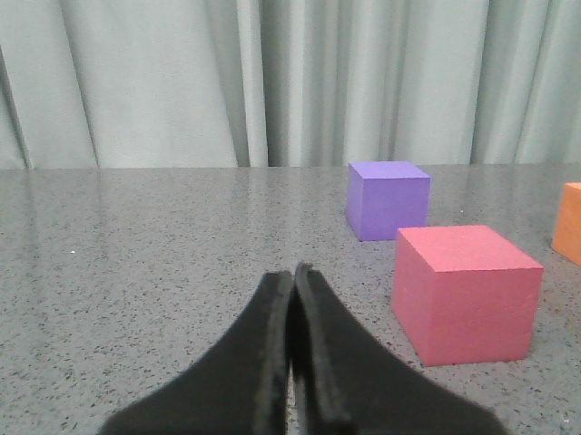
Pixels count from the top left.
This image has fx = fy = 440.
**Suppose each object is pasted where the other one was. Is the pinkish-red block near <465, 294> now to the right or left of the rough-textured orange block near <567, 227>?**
Right

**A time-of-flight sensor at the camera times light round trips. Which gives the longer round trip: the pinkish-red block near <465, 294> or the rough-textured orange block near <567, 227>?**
The rough-textured orange block

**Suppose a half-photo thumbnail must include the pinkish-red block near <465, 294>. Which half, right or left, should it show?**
Right

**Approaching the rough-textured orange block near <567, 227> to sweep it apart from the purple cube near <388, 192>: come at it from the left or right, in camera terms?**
Left

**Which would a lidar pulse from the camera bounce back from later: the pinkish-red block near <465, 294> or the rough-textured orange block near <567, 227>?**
The rough-textured orange block

